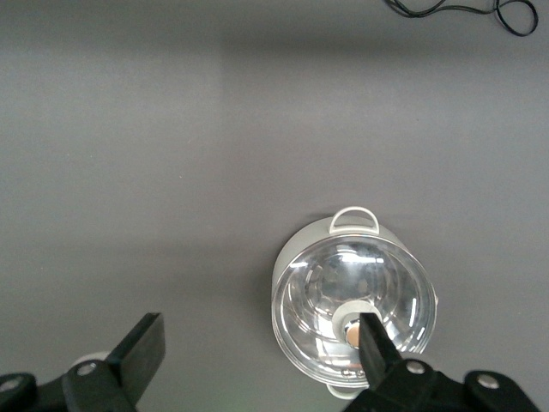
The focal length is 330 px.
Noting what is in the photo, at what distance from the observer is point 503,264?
0.60m

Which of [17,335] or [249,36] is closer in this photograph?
[249,36]

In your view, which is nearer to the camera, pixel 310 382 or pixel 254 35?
pixel 254 35

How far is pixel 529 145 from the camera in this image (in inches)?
22.21

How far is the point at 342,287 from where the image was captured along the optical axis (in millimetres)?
596

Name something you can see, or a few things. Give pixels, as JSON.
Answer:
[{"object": "pot", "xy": [354, 299]}]

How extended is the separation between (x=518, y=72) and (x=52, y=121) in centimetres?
80.1

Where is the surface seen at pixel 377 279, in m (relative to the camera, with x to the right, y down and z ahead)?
(0.173, 0.125, 0.575)

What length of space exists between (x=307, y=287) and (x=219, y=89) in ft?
1.23

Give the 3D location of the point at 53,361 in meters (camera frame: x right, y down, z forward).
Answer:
(-0.449, 0.310, 0.660)

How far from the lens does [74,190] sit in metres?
0.60

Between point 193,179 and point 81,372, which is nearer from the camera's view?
point 81,372

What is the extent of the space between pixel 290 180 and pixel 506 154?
0.38 meters

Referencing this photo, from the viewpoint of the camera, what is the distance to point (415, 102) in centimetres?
55.9

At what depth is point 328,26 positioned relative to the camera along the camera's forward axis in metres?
0.54

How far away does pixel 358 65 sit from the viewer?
55.2 centimetres

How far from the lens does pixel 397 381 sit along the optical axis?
0.326 feet

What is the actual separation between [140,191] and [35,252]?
0.24m
